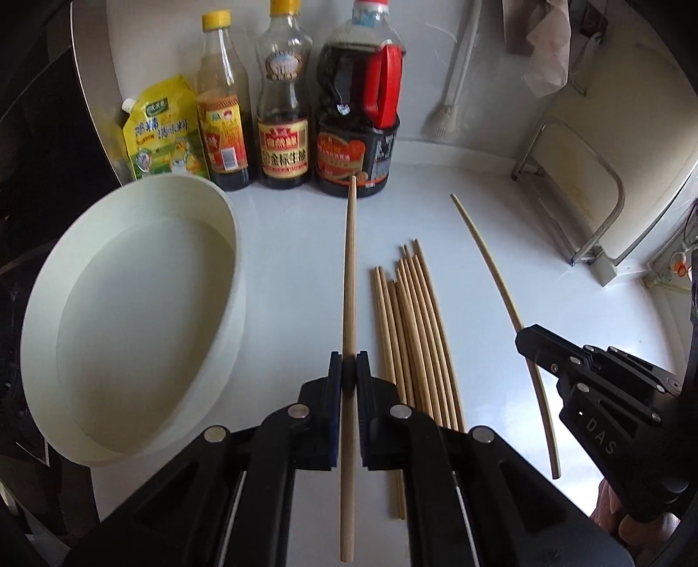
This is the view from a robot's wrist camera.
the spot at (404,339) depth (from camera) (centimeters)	23.6
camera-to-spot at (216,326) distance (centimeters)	20.5
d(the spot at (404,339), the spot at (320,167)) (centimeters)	22.7
